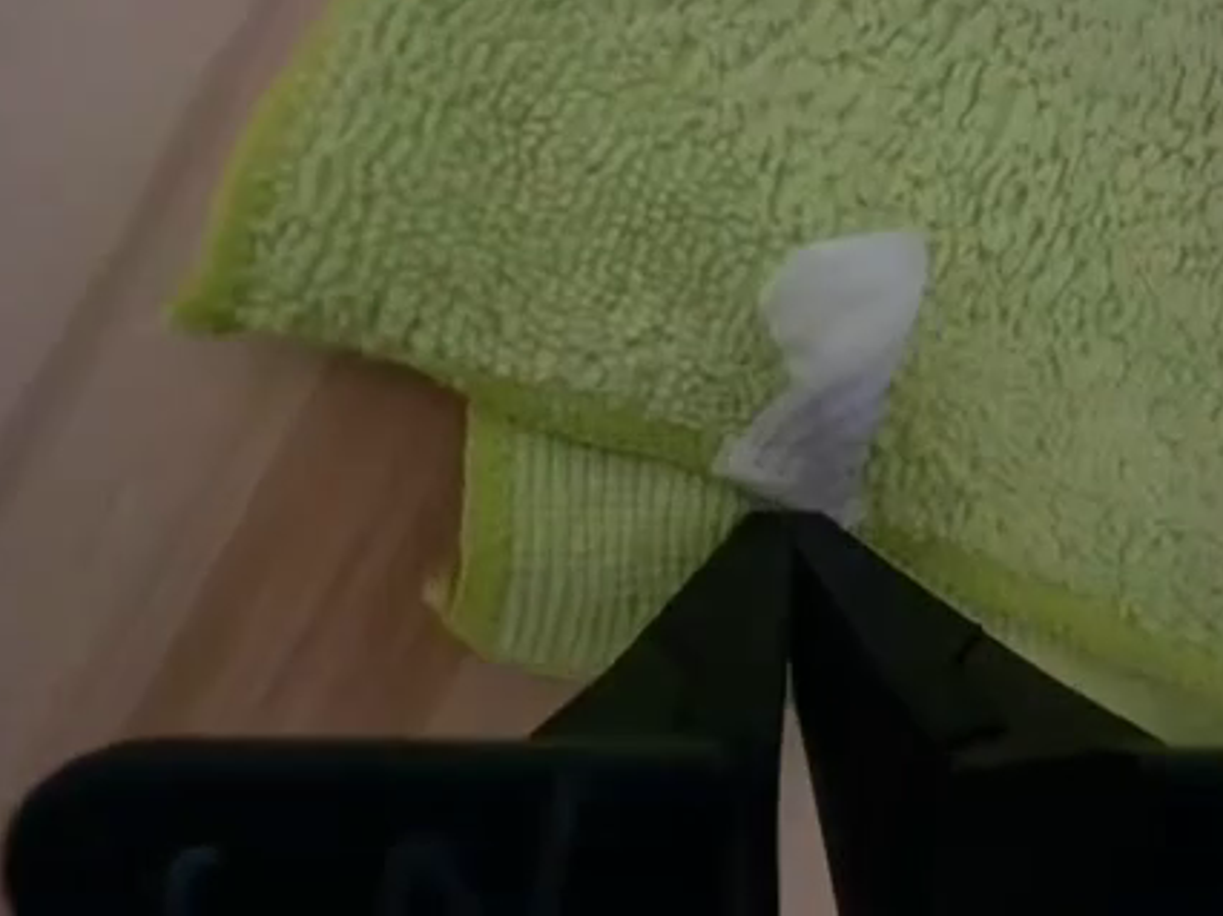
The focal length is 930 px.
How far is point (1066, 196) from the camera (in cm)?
10.6
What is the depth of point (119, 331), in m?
0.09
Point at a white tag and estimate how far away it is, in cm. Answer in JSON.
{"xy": [776, 466], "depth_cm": 10.1}
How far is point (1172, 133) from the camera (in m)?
0.11
